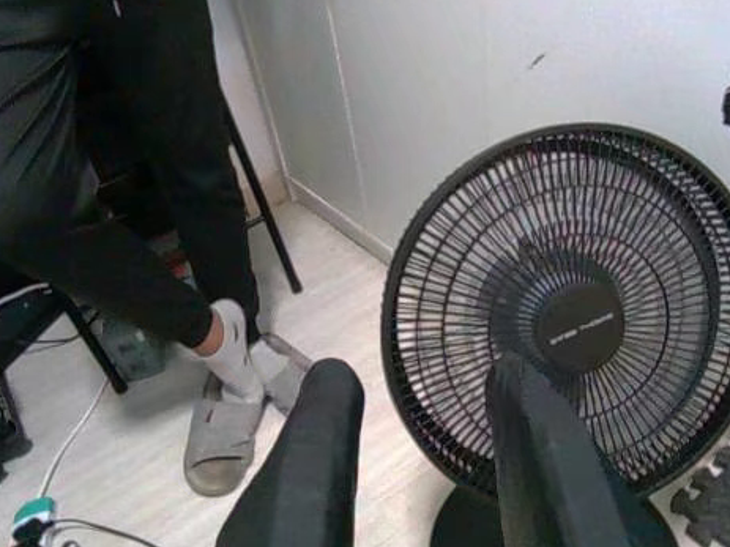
- What depth does the camera see the spot at pixel (484, 2) at (cm)? Tell me briefly.
- Roughly 76.9 centimeters.
- Give the depth of the spot at pixel (242, 303) relative to the camera. Measure in cm. Answer in a sentence.
- I'd estimate 107.8 centimeters.
- How far off is the spot at pixel (117, 427) from the spot at pixel (253, 98) (cm)? Tell me briefly.
- About 72.3 centimeters apart.
- Which is further into the scene, the spot at pixel (311, 412) or the spot at pixel (84, 18)? Tell me briefly.
- The spot at pixel (84, 18), I'd say.
- How far away from the viewer does the spot at pixel (117, 427) sit (cm)? Answer in a sentence.
- The spot at pixel (117, 427) sits about 112.0 centimeters away.
- Checking: how far is the spot at pixel (84, 18) from the spot at pixel (484, 2) (cm)? Tell me briefly.
- Just about 46.9 centimeters.
- quick q: the spot at pixel (253, 98) under 310 centimeters from the cam?
- Yes.
- What's the depth to the spot at pixel (182, 300) (cm)? Tell me briefly.
- 92.1 centimeters, roughly.
